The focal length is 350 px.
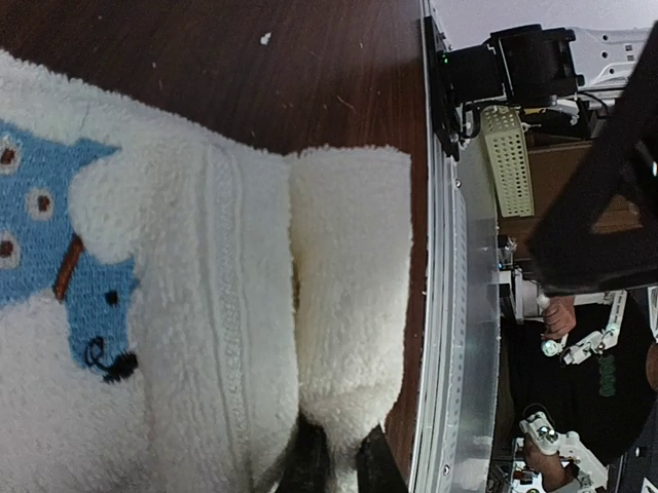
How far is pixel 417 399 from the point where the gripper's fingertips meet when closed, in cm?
13.6

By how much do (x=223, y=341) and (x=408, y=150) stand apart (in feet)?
0.660

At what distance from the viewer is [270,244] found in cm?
7.7

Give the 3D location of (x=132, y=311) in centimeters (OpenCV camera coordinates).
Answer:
(-3.6, 1.0, 5.3)

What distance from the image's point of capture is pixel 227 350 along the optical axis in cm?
6.7

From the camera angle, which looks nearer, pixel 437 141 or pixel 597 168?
pixel 597 168

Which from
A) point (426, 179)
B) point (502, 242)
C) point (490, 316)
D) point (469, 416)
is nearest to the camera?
point (426, 179)

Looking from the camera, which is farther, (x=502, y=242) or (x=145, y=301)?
(x=502, y=242)

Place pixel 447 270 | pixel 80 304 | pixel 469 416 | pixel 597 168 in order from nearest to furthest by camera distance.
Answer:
pixel 80 304
pixel 597 168
pixel 447 270
pixel 469 416

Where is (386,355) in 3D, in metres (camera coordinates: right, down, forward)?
(0.013, 0.026, 0.087)

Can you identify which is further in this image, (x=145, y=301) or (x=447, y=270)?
(x=447, y=270)

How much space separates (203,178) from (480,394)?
19.22 inches

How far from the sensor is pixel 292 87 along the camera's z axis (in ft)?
0.393

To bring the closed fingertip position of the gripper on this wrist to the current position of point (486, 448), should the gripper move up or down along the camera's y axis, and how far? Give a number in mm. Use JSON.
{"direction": "down", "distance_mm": 299}

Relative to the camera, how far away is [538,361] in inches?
33.02

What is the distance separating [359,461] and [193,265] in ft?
0.192

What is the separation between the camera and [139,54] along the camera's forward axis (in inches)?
2.58

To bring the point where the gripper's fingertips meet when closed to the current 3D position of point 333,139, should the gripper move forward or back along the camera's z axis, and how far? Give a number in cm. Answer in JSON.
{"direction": "forward", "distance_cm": 5.0}

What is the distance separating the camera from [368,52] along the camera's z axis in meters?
0.187

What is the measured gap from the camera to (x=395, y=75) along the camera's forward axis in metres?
0.226

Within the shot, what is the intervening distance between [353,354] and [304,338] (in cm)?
1.3

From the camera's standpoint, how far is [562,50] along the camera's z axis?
24.5 centimetres

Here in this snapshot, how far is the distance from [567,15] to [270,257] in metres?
0.722

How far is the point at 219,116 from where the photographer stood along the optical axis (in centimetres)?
8.9

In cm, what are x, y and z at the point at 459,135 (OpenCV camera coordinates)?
(12.8, -12.9, 33.4)

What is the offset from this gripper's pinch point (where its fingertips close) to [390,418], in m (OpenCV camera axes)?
(0.027, 0.035, 0.080)

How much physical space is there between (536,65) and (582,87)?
5.5 cm
